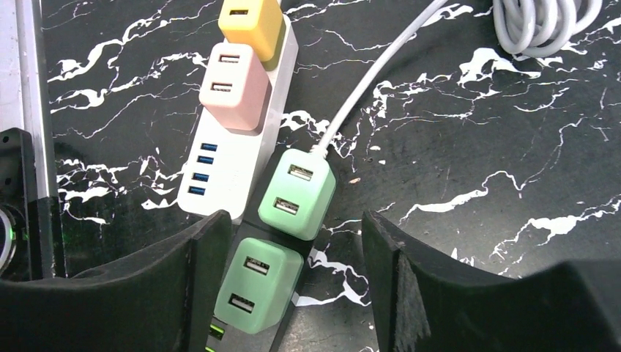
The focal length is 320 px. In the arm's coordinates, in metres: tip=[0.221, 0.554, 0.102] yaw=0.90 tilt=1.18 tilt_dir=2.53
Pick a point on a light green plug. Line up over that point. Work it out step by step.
Light green plug: pixel (302, 183)
Spot straight below the gripper: (295, 218)
Gap right in the image ≈ 0.003 m
Gap up in the image ≈ 0.017 m
Image right, in the arm's axes = (cos(yaw), sin(yaw)) = (cos(0.90), sin(0.90)) = (0.622, 0.783)
Image up, in the arm's axes = (-sin(yaw), cos(yaw)) = (-0.783, 0.622)
Move = gap right × image right + gap up × image up = 0.003 × (0.622, 0.783) + 0.017 × (-0.783, 0.622) = (-0.011, 0.013) m
Goal = tip + move = (0.221, 0.554) + (-0.011, 0.013) = (0.210, 0.567) m
Length of the move = √((-0.011)² + 0.013²) = 0.017 m
Lined up before moving (within 0.02 m)? 0.017 < 0.02, so yes
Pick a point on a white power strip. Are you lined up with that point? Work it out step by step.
White power strip: pixel (238, 153)
Spot straight below the gripper: (295, 218)
Gap right in the image ≈ -0.047 m
Gap up in the image ≈ 0.053 m
Image right, in the arm's axes = (cos(yaw), sin(yaw)) = (cos(0.90), sin(0.90)) = (0.622, 0.783)
Image up, in the arm's axes = (-sin(yaw), cos(yaw)) = (-0.783, 0.622)
Move = gap right × image right + gap up × image up = -0.047 × (0.622, 0.783) + 0.053 × (-0.783, 0.622) = (-0.071, -0.004) m
Goal = tip + move = (0.221, 0.554) + (-0.071, -0.004) = (0.150, 0.550) m
Length of the move = √((-0.071)² + (-0.004)²) = 0.071 m
Lined up (within 0.02 m)? 0.071 ≥ 0.02, so no
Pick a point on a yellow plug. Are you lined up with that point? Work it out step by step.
Yellow plug: pixel (251, 21)
Spot straight below the gripper: (295, 218)
Gap right in the image ≈ -0.026 m
Gap up in the image ≈ 0.116 m
Image right, in the arm's axes = (cos(yaw), sin(yaw)) = (cos(0.90), sin(0.90)) = (0.622, 0.783)
Image up, in the arm's axes = (-sin(yaw), cos(yaw)) = (-0.783, 0.622)
Move = gap right × image right + gap up × image up = -0.026 × (0.622, 0.783) + 0.116 × (-0.783, 0.622) = (-0.107, 0.052) m
Goal = tip + move = (0.221, 0.554) + (-0.107, 0.052) = (0.114, 0.606) m
Length of the move = √((-0.107)² + 0.052²) = 0.119 m
Lined up (within 0.02 m)? 0.119 ≥ 0.02, so no
